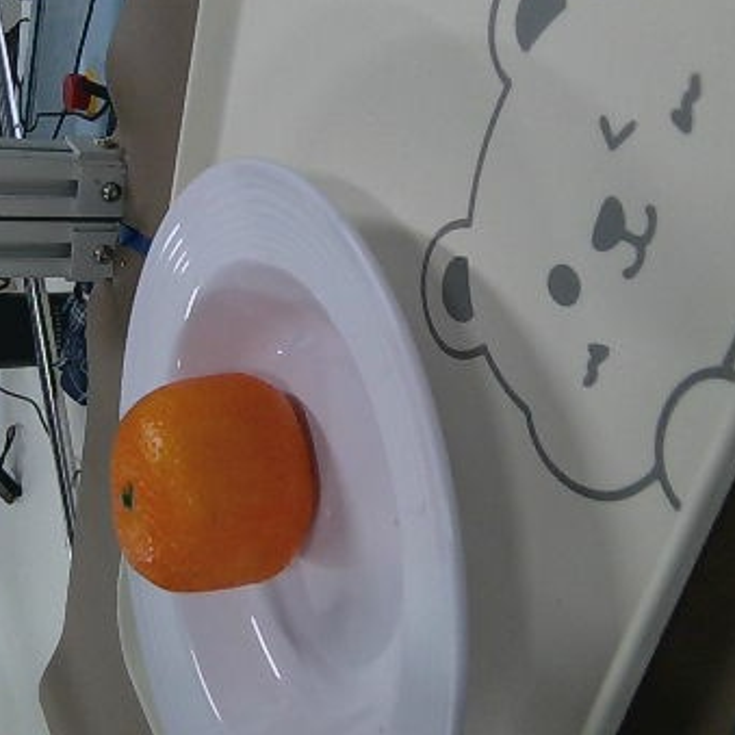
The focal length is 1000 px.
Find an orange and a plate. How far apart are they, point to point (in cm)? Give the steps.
Orange: pixel (213, 467), depth ~ 30.5 cm
Plate: pixel (304, 690), depth ~ 32.7 cm
Offset across the image ~ 8.1 cm
Depth offset = 32.7 - 30.5 = 2.2 cm
Straight-line distance = sqrt(offset across the image**2 + depth offset**2) = sqrt(8.1**2 + 2.2**2) = 8.4 cm
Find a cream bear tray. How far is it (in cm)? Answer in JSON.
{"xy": [588, 81], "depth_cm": 21.6}
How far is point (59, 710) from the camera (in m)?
0.651
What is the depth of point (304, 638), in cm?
33.5
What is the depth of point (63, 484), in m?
0.898
